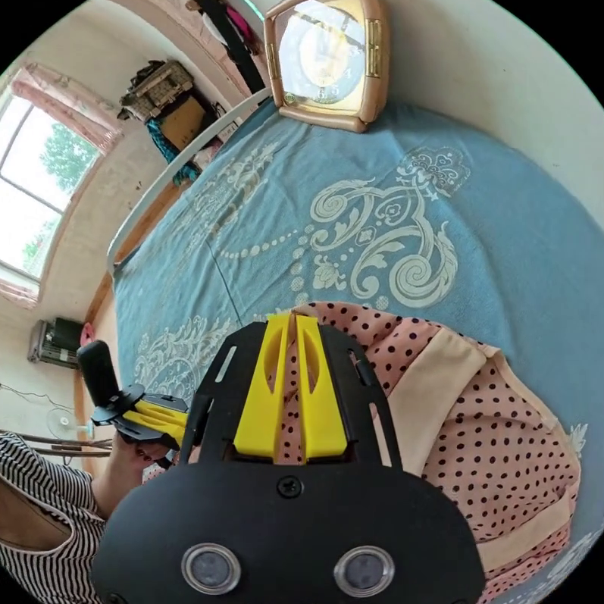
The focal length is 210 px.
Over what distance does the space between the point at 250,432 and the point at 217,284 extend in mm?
382

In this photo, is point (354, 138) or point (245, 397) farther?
point (354, 138)

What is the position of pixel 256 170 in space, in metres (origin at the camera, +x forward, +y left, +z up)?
(0.493, 0.113, 0.347)

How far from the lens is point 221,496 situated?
35mm

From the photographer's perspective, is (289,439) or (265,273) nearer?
(289,439)

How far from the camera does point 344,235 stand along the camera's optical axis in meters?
0.317

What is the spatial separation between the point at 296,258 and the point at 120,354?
25.23 inches

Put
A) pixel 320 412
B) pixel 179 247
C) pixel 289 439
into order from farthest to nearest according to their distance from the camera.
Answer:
pixel 179 247
pixel 289 439
pixel 320 412

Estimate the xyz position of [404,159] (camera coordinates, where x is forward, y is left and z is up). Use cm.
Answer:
(31.4, -18.5, 25.8)

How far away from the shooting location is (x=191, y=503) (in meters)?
0.032

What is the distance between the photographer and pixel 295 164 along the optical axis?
17.10 inches

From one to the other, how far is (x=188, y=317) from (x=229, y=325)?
127 mm

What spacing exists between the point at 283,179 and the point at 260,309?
29.9 centimetres

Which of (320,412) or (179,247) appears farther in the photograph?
(179,247)

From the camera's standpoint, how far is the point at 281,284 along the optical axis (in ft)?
1.096

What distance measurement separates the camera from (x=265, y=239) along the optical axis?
38.6 cm

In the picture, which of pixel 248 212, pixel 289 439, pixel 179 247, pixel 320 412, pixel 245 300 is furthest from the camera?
pixel 179 247

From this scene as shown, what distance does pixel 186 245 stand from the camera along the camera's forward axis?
20.08 inches

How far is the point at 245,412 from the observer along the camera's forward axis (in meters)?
0.064

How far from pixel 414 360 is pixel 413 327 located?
0.112 feet

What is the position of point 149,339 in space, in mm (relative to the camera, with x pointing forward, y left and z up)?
(450, 389, -86)

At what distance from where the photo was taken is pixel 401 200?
0.970 feet

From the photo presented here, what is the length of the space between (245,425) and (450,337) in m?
0.213
